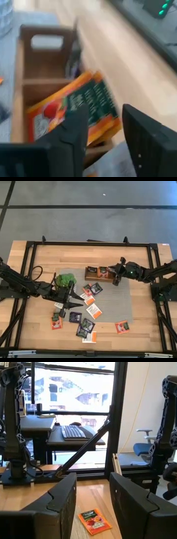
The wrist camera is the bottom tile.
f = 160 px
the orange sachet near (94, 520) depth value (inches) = 16.7
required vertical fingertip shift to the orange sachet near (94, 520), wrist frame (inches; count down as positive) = +10.3
